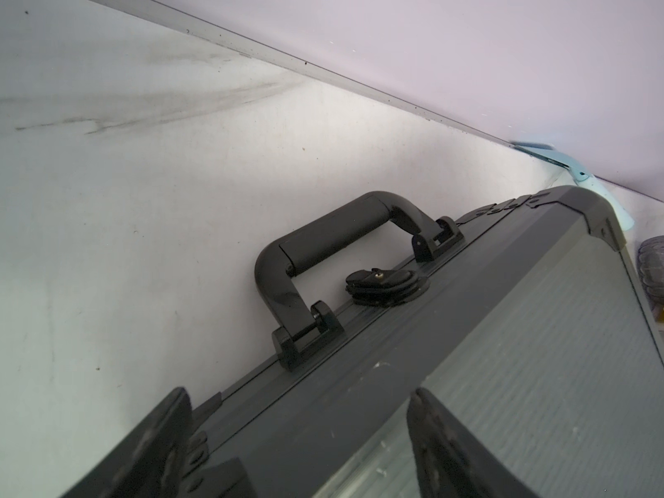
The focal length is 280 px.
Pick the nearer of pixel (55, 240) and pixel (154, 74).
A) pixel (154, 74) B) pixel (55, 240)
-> B) pixel (55, 240)
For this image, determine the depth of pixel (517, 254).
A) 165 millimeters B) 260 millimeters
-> A) 165 millimeters
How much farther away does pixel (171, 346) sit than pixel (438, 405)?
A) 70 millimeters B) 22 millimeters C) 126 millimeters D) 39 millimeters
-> A) 70 millimeters
